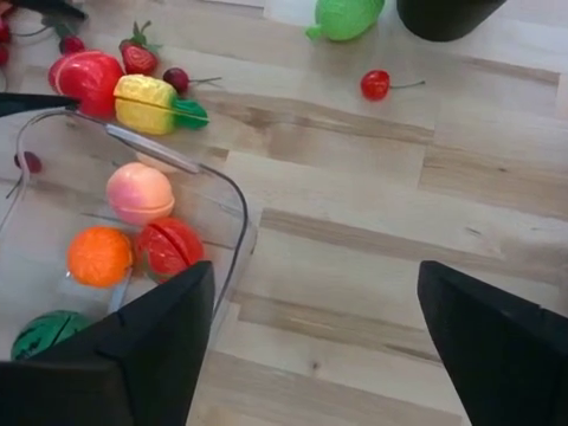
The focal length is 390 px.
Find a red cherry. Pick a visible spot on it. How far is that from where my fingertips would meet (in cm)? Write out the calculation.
Where the fingertips would meet: at (327, 277), depth ~ 10.9 cm
Red cherry: at (374, 84), depth ~ 33.3 cm
Forward = object depth - fingertip depth = 33.3 - 10.9 = 22.4 cm
Right of the fingertips ~ 6.3 cm
Down from the fingertips ~ -12.9 cm
Total distance = sqrt(forward**2 + right**2 + down**2) = sqrt(22.4**2 + 6.3**2 + (-12.9)**2) = 26.6 cm
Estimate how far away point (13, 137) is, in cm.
37.0
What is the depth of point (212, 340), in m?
0.332
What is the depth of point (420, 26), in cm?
33.8
